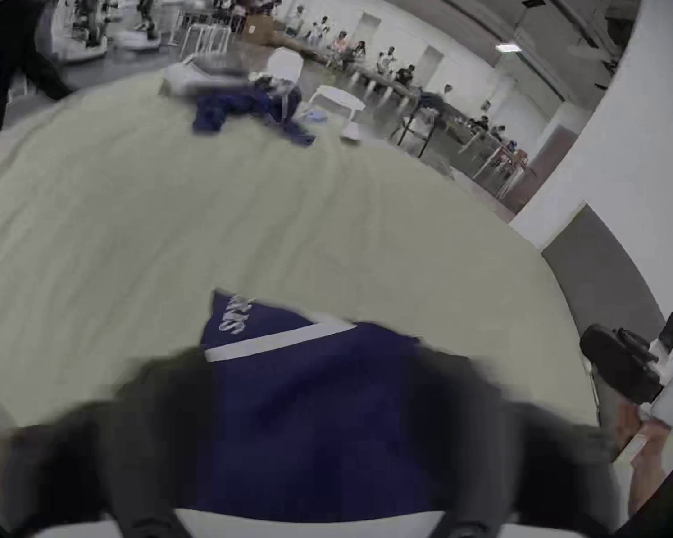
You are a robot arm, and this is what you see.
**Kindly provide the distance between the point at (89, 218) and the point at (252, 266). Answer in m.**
0.241m

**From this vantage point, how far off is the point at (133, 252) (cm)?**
24.2cm

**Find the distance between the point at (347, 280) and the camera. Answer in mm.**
377mm

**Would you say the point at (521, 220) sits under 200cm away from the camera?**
Yes

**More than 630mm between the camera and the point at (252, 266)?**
No

